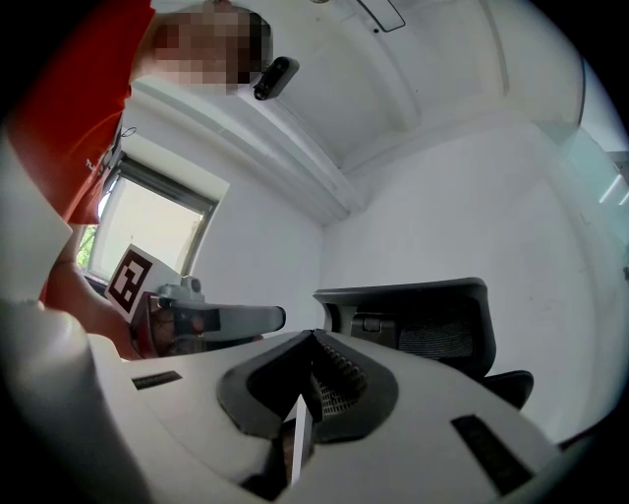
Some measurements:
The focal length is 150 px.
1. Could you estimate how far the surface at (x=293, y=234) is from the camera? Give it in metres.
Roughly 1.375 metres from the viewpoint.
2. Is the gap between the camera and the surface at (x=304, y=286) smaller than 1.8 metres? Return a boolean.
true
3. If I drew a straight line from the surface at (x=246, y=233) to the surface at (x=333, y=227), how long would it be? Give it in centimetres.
I get 100.7 centimetres.
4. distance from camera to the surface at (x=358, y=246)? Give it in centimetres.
I'd say 141.0 centimetres.
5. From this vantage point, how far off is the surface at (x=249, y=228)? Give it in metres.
That's 1.028 metres.
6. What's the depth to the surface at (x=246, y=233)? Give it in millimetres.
It's roughly 1004 millimetres from the lens.
